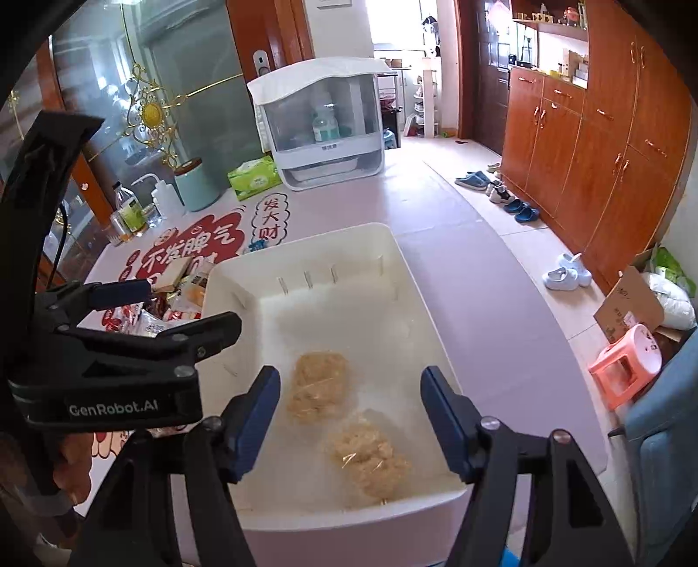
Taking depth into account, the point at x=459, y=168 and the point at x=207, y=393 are 98.2 inches apart.
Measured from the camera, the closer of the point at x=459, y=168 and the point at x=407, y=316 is the point at x=407, y=316.
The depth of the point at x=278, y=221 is 20.6 inches.
